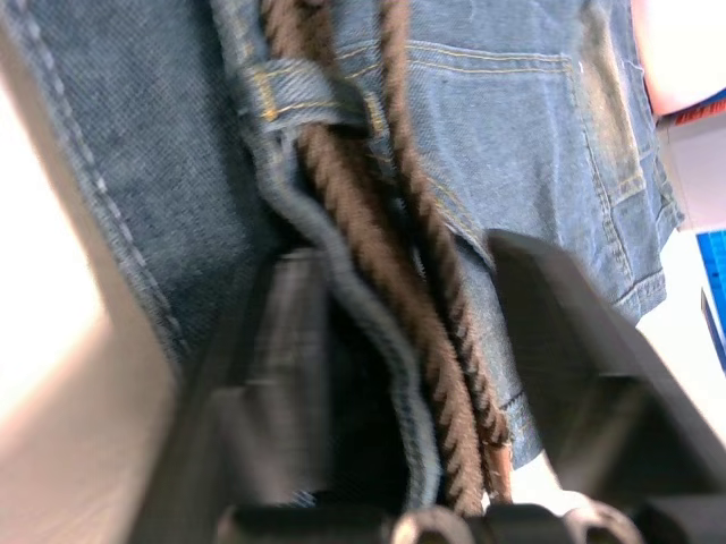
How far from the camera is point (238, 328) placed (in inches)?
2.76

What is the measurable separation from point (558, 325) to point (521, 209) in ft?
0.441

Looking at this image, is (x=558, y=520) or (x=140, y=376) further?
(x=140, y=376)

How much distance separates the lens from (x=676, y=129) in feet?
1.461

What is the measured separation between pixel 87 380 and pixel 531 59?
22.6 centimetres

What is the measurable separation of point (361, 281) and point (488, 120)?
12.2 cm

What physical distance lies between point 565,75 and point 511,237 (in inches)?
7.90

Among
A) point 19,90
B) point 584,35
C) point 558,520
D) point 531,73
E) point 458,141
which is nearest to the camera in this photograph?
point 558,520

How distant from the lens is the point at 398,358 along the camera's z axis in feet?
0.307

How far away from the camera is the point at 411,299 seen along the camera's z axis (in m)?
0.096

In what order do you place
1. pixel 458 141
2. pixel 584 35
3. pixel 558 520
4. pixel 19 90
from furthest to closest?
pixel 584 35, pixel 458 141, pixel 19 90, pixel 558 520

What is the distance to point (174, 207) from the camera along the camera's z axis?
0.284ft

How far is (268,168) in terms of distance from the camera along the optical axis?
9.1 cm

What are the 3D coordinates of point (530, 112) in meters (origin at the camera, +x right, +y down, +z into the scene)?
(0.080, -0.075, 0.210)

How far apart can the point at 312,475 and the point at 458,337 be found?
0.047 meters

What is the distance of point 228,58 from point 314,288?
50mm

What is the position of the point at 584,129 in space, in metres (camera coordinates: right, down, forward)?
(0.132, -0.083, 0.262)

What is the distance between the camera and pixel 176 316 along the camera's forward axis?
0.087 metres

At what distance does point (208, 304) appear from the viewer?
9.0cm

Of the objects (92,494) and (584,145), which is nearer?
(92,494)

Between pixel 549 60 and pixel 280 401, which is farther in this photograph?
pixel 549 60

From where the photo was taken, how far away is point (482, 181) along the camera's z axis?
174mm

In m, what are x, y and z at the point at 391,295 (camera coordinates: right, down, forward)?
(0.006, 0.005, 0.095)
